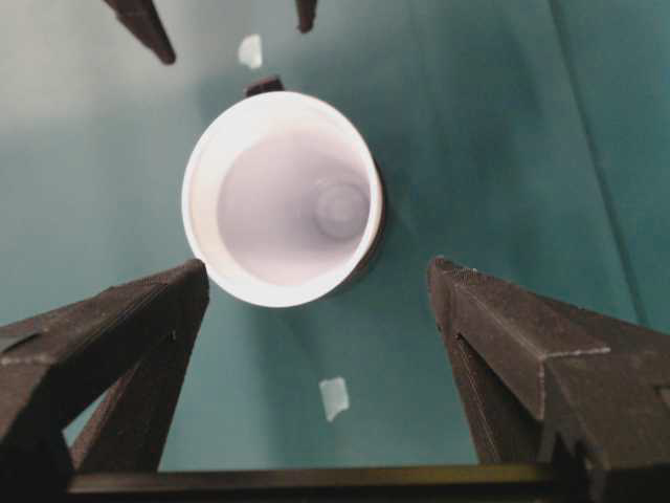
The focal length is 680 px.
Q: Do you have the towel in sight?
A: No
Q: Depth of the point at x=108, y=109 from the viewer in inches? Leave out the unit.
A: 14.2
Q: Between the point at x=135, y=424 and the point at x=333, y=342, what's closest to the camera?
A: point at x=135, y=424
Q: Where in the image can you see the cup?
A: x=282, y=199
